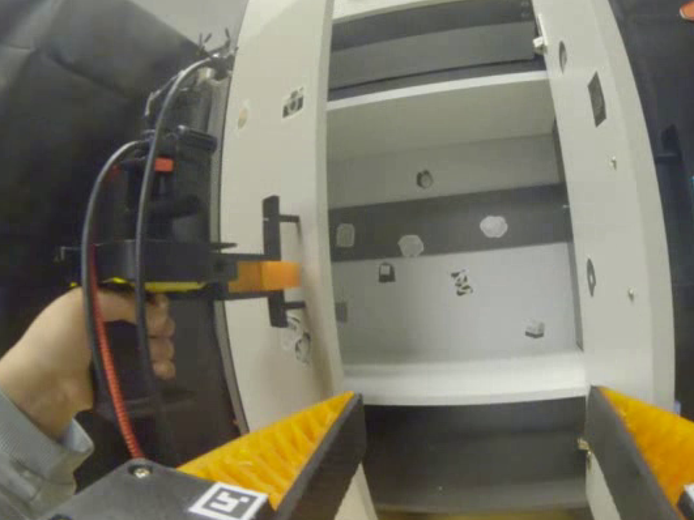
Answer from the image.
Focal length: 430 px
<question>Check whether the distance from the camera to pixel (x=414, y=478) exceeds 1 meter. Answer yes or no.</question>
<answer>No.</answer>
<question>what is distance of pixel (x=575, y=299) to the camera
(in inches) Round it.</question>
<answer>Roughly 27 inches from the viewpoint.</answer>
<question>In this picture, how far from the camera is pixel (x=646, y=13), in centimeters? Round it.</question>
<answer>Roughly 63 centimeters from the viewpoint.</answer>
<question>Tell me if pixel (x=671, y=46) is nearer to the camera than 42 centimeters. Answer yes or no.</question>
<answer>No.</answer>
